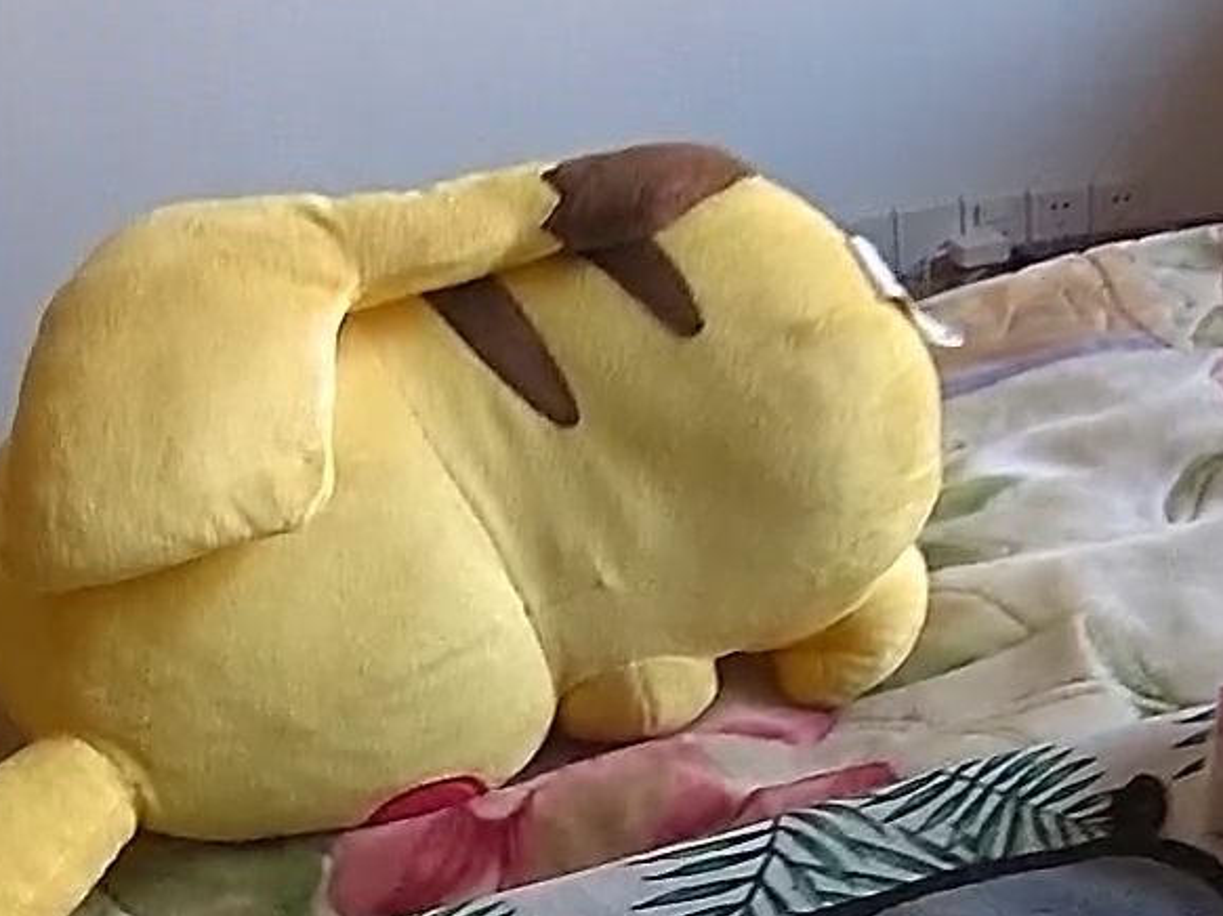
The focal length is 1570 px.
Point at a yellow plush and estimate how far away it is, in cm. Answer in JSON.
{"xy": [351, 498], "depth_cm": 52.7}
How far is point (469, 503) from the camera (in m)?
0.552
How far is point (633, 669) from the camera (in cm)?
59.0
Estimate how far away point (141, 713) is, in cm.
51.4
